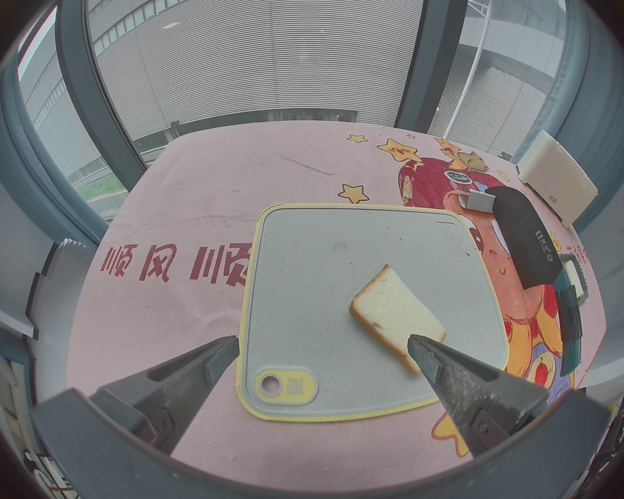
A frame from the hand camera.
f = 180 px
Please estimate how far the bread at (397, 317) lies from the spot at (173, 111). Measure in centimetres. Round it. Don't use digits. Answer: One hundred ten centimetres.
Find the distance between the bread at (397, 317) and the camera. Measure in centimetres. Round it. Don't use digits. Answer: Twelve centimetres.
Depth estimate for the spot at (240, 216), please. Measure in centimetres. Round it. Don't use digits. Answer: Twenty centimetres.
